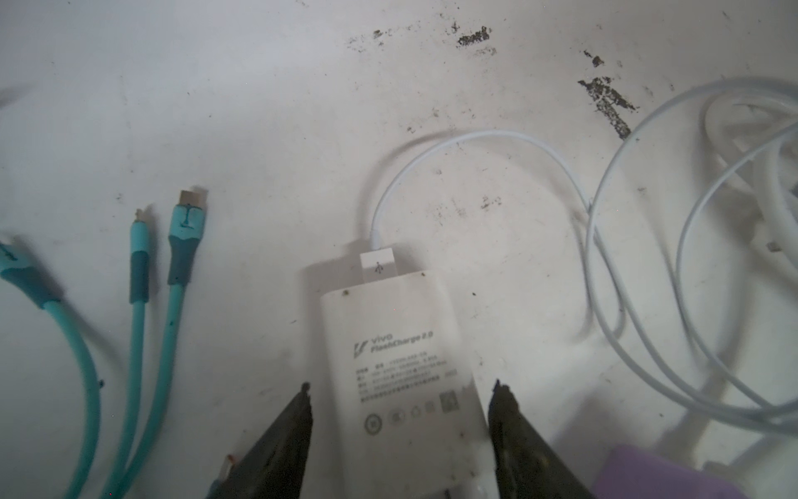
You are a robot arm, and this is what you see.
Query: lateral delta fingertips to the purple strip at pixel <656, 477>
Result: Right by 3 inches
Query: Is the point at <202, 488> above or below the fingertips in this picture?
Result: Below
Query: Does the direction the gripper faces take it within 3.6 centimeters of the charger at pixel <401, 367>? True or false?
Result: True
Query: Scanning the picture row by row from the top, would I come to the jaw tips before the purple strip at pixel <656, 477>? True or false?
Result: True
